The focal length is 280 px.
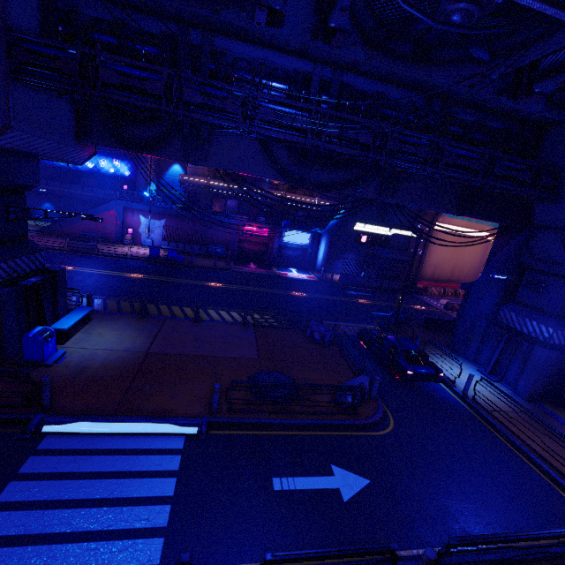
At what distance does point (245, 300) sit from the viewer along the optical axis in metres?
21.5

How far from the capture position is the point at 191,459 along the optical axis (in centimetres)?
809

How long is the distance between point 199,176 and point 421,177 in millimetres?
30093

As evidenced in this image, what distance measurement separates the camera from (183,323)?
51.5 ft

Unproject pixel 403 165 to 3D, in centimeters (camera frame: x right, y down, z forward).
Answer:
(488, -474, 1144)

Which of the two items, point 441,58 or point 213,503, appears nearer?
point 213,503

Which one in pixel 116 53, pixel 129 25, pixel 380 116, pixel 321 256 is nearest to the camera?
pixel 129 25

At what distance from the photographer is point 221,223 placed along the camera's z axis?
111 feet

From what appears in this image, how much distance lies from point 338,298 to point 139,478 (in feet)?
69.5

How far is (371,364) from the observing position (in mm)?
15273

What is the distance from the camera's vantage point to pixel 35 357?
409 inches

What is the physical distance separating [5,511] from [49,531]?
3.88 feet

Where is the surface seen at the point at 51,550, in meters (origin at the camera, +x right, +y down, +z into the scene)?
(-4.63, 5.37, 5.66)

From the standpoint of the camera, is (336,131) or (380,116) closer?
(336,131)

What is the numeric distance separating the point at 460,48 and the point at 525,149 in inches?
377

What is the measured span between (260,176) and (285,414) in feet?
35.5

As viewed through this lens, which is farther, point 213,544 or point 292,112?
point 292,112

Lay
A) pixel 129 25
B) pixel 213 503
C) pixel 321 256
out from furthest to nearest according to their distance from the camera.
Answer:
pixel 321 256 > pixel 129 25 > pixel 213 503

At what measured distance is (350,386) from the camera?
10367 mm

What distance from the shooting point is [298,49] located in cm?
1036

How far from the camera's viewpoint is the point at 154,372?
11.2 m

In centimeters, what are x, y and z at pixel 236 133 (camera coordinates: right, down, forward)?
(-218, -701, 1331)

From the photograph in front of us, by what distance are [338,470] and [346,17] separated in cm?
1194
